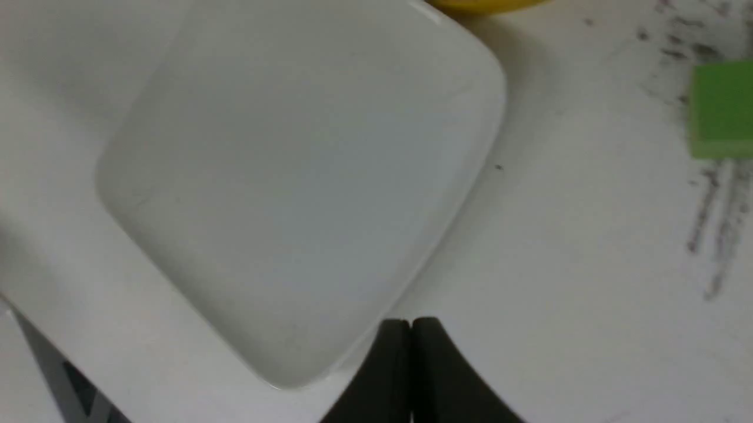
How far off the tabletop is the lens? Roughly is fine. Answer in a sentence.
The camera is at 30 cm.
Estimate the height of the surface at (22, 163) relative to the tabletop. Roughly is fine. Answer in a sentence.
It's 0 cm up.
